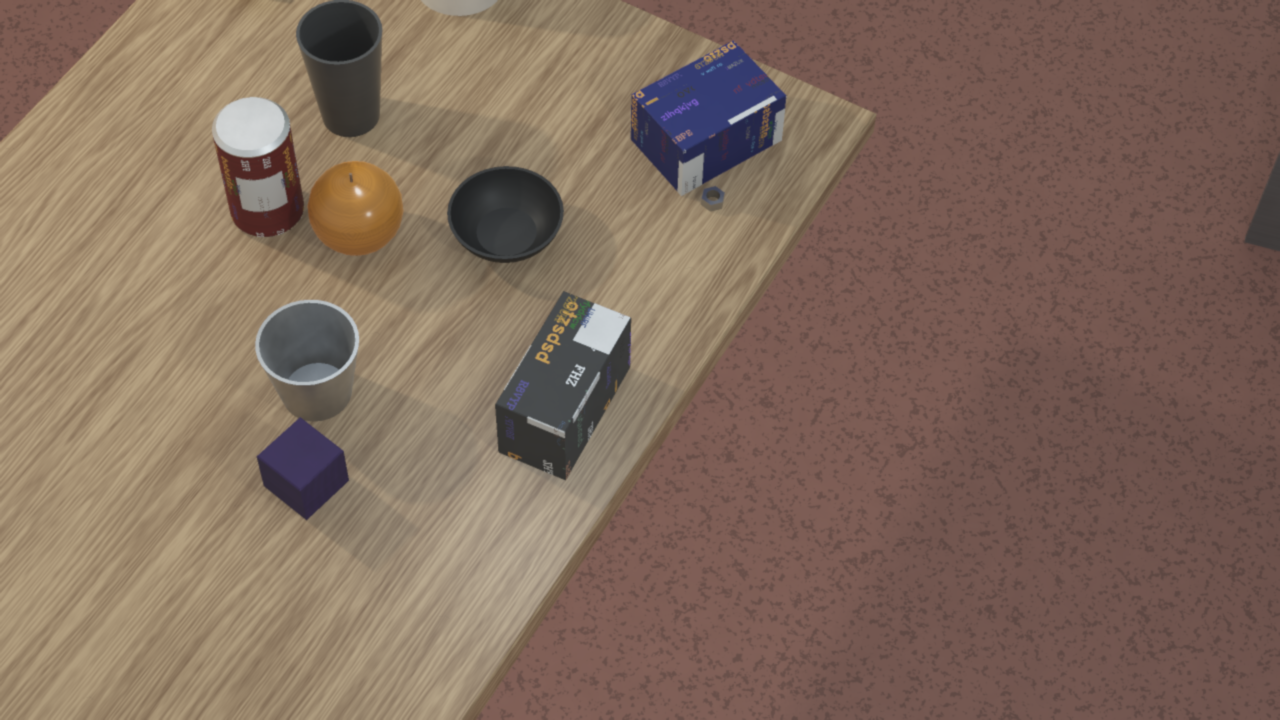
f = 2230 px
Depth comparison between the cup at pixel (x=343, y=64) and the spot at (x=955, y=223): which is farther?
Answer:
the spot at (x=955, y=223)
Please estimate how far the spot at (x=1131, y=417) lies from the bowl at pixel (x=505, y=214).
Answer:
1.28 metres
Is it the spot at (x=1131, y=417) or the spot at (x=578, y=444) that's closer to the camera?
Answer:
the spot at (x=578, y=444)
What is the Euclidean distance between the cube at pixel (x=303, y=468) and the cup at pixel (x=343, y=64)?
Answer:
0.38 metres
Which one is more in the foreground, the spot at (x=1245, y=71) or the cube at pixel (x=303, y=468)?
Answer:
the cube at pixel (x=303, y=468)
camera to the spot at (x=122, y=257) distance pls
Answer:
1.97 metres
